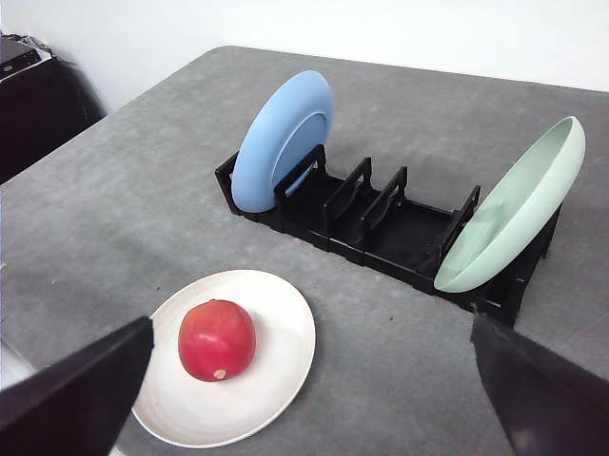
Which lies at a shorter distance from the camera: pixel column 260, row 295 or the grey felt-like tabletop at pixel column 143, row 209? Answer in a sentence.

The nearer to the camera, of pixel column 260, row 295 and the grey felt-like tabletop at pixel column 143, row 209, is pixel column 260, row 295.

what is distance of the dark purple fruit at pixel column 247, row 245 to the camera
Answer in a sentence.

I can't spot any dark purple fruit.

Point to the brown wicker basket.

I can't spot any brown wicker basket.

